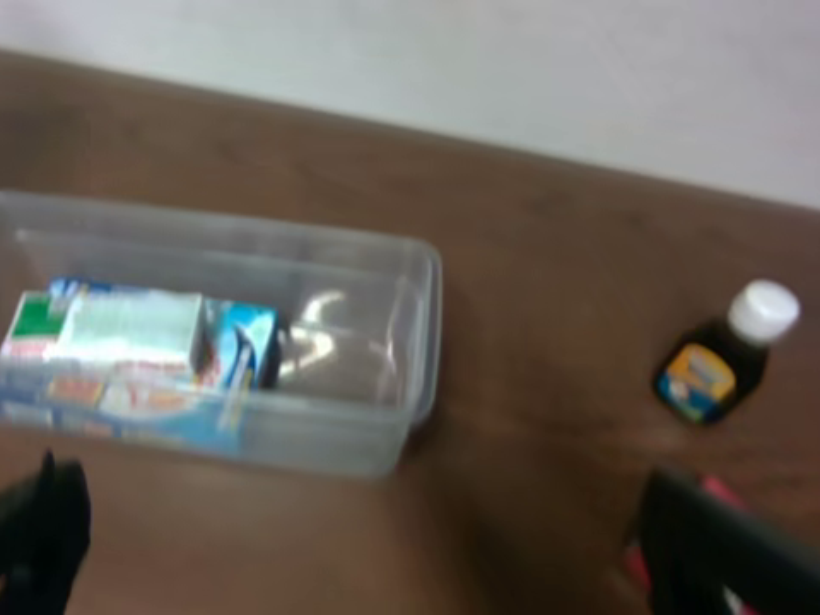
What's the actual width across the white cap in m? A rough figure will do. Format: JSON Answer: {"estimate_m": 0.04}
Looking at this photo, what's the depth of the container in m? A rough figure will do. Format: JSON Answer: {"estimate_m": 0.39}
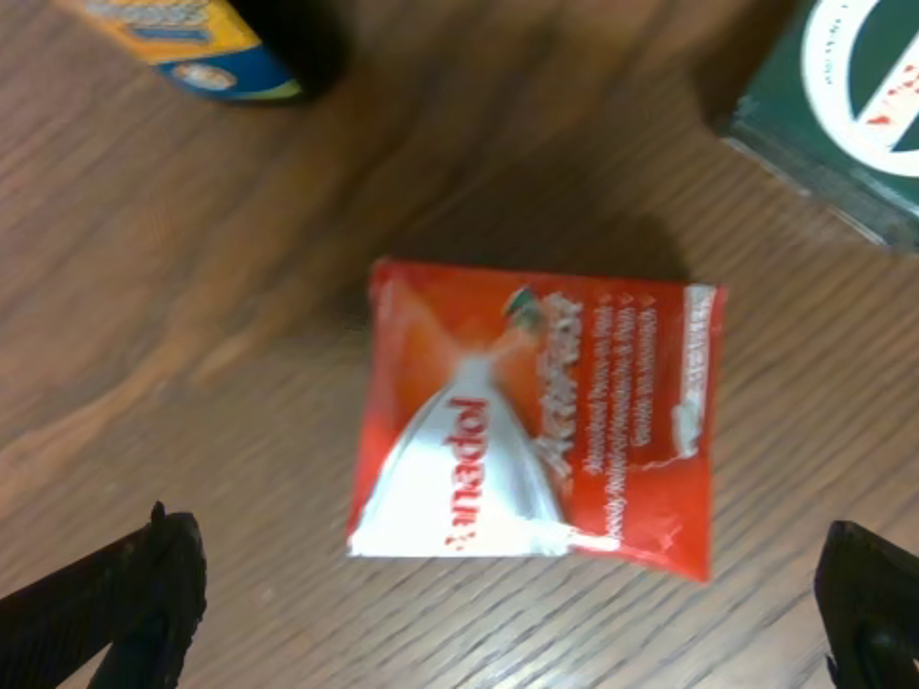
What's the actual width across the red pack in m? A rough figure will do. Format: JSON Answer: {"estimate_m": 0.08}
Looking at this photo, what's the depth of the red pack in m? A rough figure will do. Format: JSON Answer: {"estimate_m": 0.14}
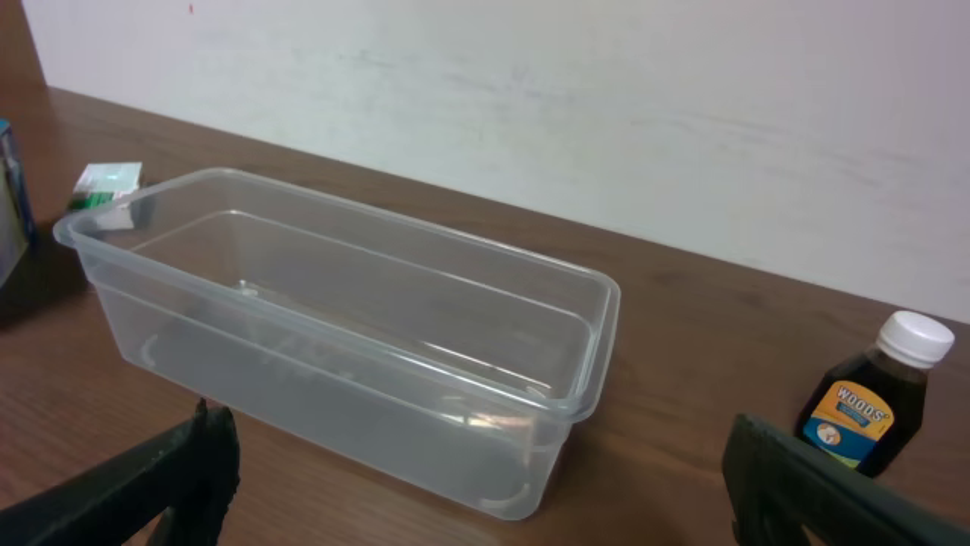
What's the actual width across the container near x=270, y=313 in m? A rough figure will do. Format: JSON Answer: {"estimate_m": 0.16}
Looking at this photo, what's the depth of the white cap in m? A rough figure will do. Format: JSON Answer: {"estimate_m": 0.27}
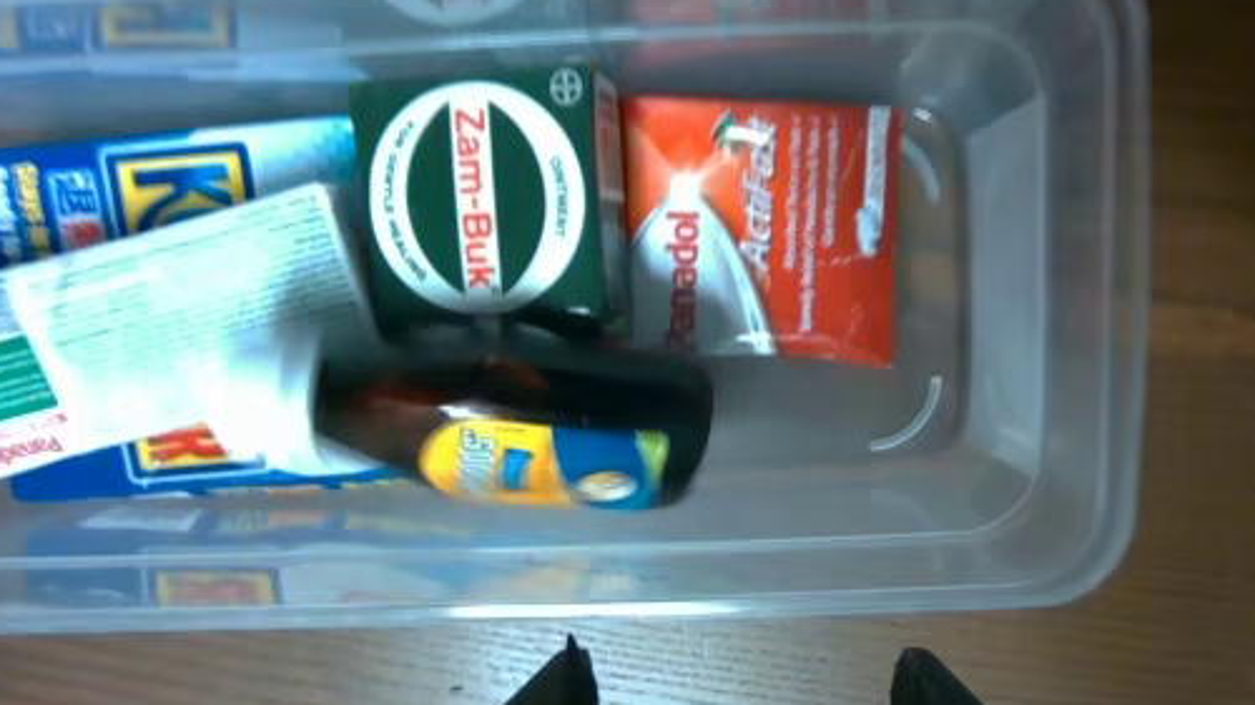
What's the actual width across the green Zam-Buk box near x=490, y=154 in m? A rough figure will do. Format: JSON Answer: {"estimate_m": 0.06}
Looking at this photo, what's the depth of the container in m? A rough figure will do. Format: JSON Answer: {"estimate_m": 0.27}
